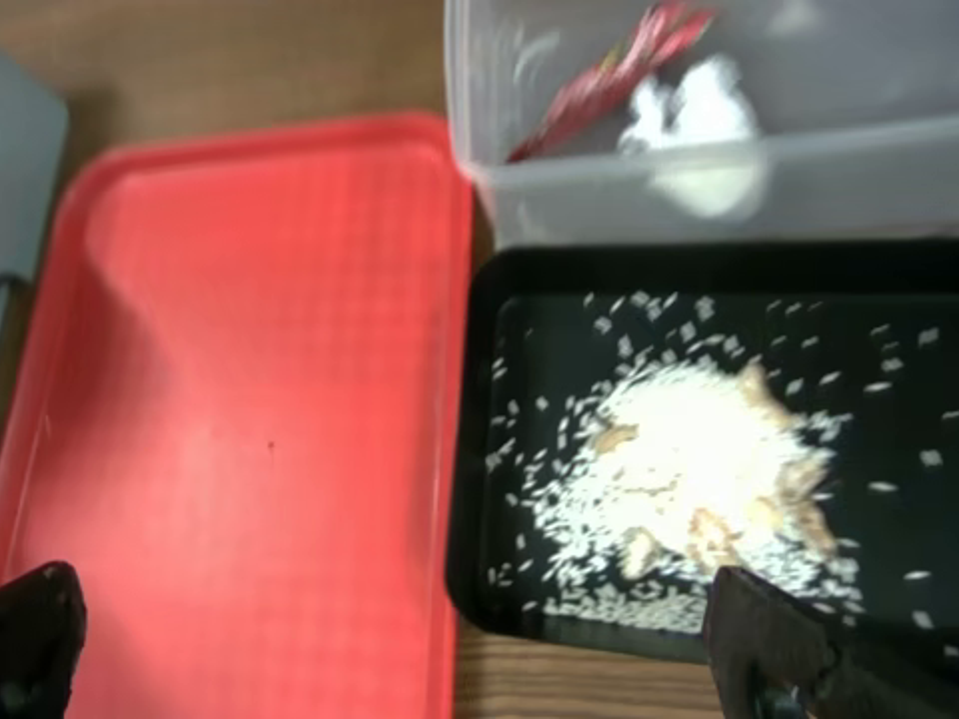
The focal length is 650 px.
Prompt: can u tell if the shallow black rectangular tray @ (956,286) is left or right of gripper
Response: Hmm, right.

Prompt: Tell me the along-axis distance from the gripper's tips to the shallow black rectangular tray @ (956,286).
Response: 215 mm from the fingertips.

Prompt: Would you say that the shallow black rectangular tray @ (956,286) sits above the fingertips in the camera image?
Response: Yes.

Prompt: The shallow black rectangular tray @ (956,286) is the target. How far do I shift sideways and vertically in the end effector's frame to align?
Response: You'd move 260 mm right and 22 mm down.

